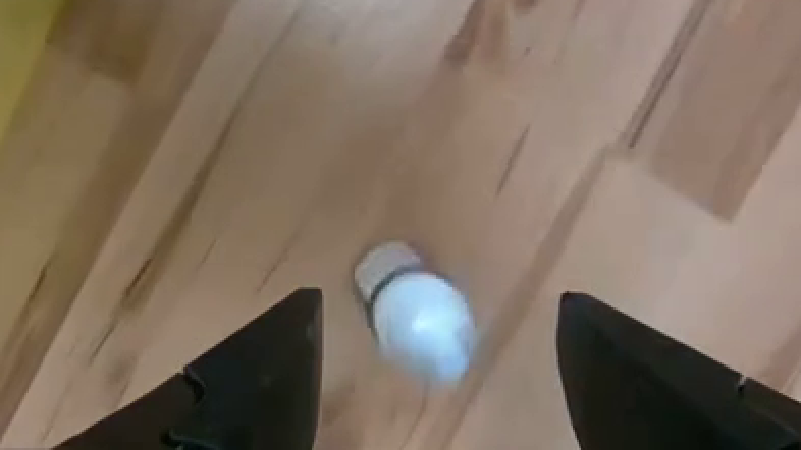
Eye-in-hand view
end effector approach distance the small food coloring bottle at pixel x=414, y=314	0.3 in
